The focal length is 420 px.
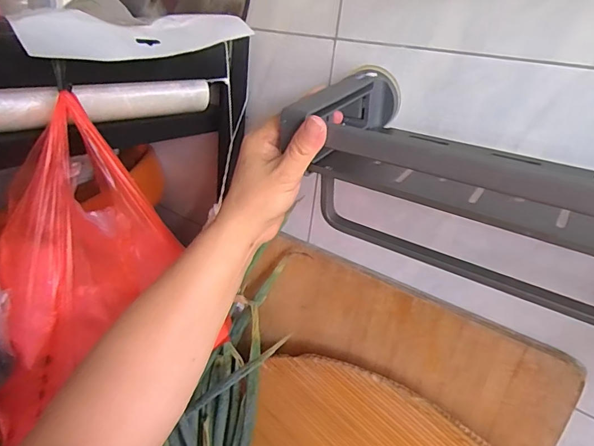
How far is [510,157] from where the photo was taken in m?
0.363

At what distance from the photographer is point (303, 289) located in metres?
0.558

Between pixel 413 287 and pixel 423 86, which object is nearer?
pixel 423 86

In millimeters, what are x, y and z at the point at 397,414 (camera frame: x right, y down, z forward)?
(110, 210, 471)

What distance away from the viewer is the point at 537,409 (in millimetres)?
419

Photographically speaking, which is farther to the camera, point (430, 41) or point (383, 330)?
point (383, 330)

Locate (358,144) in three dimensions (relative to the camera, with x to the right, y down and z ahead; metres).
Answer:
(0.047, -0.061, 0.332)

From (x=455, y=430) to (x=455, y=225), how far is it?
0.676ft

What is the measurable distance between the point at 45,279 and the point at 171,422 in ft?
0.535

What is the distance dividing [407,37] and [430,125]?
0.288ft

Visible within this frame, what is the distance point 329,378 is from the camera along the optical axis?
521 mm

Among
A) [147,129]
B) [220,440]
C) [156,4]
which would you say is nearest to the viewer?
[147,129]

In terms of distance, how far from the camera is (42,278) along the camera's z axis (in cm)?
35.6

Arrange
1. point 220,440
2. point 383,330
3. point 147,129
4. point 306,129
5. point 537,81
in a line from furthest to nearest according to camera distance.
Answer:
1. point 220,440
2. point 383,330
3. point 147,129
4. point 537,81
5. point 306,129

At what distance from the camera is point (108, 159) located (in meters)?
0.383

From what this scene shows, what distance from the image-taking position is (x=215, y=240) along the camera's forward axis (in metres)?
0.327

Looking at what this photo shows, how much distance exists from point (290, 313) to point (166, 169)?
11.60 inches

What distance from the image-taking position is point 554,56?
0.352 metres

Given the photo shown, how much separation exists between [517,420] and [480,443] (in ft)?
0.152

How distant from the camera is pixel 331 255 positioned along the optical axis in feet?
1.699

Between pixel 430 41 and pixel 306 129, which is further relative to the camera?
pixel 430 41

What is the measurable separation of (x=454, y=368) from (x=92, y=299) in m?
0.371

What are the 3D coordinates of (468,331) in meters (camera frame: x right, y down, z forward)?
(0.176, 0.111, 0.443)
